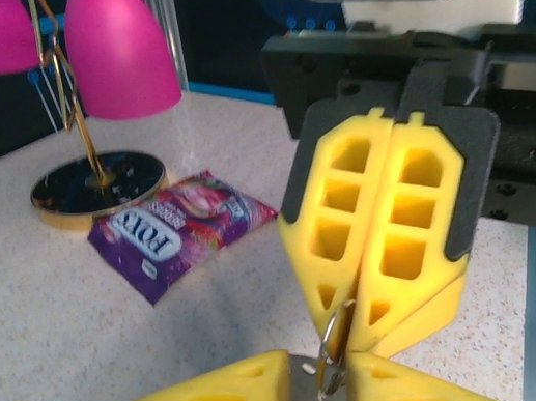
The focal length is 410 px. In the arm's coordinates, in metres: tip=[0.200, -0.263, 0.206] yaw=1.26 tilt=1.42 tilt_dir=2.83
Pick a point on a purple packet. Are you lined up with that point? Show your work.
Purple packet: pixel (178, 235)
Going straight down, the gripper lands: below the image
Gap right in the image: about -0.136 m
Gap up in the image: about 0.256 m
Image right, in the arm's axes = (cos(yaw), sin(yaw)) = (cos(1.26), sin(1.26)) = (0.306, 0.952)
Image up, in the arm's axes = (-sin(yaw), cos(yaw)) = (-0.952, 0.306)
Move = gap right * image right + gap up * image up = -0.136 * (0.306, 0.952) + 0.256 * (-0.952, 0.306) = (-0.285, -0.051) m
Target = tip + move = (0.200, -0.263) + (-0.285, -0.051) = (-0.085, -0.314) m
Length of the move = sqrt((-0.285)^2 + (-0.051)^2) = 0.290 m
Lined up (within 0.02 m)? 0.290 >= 0.02, so no
